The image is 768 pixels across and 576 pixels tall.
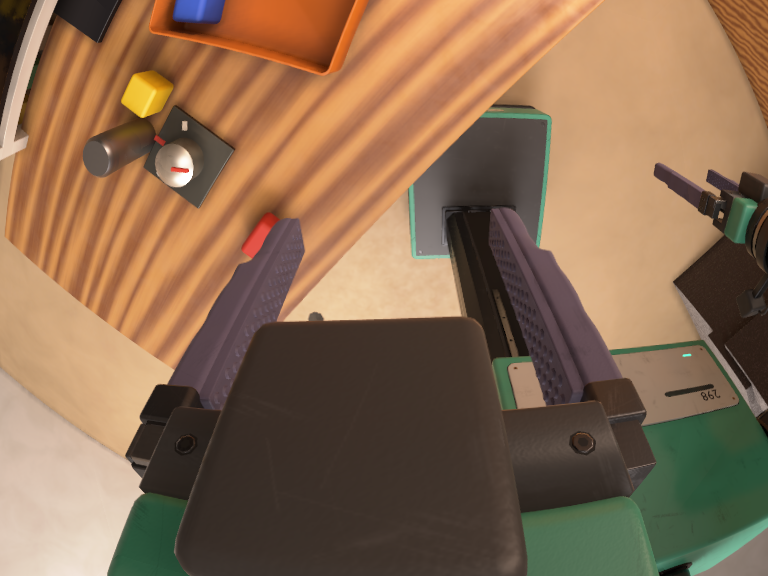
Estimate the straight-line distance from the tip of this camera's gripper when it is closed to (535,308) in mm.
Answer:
79

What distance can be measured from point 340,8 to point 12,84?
1.787 ft

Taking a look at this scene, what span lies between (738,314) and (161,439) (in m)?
1.737

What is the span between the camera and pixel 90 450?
243.6 centimetres

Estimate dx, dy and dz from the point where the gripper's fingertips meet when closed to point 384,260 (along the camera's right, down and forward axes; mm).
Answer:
(-3, -77, 1299)

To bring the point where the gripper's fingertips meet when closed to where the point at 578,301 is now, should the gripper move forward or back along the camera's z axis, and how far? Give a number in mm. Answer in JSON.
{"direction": "back", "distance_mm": 65}

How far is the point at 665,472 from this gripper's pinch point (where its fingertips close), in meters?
0.266

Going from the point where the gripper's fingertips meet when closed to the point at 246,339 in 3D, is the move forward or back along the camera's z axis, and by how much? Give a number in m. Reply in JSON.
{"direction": "back", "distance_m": 0.060}

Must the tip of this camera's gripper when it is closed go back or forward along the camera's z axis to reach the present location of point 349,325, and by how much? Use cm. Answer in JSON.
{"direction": "back", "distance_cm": 11.6}

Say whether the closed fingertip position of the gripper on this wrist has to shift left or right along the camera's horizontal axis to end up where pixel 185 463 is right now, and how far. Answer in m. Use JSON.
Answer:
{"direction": "left", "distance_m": 0.038}

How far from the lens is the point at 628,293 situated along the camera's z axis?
1494mm

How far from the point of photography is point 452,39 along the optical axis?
16.75 inches

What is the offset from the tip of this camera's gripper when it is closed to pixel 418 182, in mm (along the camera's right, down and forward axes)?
(89, -262, 877)

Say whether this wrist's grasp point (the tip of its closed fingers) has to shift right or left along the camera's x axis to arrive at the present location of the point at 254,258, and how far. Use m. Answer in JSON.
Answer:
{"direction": "left", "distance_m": 0.051}

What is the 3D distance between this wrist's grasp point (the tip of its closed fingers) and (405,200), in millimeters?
1196

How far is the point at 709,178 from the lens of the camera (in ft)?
1.191

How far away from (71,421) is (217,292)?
3098 millimetres

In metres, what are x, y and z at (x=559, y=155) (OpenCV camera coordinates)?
(0.597, -0.451, 1.199)

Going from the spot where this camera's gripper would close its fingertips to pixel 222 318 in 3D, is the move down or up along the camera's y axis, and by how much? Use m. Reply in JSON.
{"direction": "down", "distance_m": 0.034}

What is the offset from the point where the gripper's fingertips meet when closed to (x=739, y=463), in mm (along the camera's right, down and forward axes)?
(281, 166, 36)
